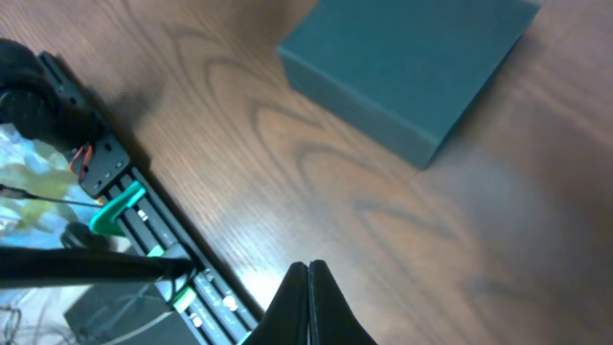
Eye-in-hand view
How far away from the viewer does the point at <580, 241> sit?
30.4cm
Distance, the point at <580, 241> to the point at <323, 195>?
26.2cm
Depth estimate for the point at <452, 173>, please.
34.7cm
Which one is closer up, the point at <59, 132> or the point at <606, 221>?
the point at <606, 221>
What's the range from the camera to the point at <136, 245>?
37.0cm
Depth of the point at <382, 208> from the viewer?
35.0cm
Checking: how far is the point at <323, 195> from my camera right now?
36.7cm
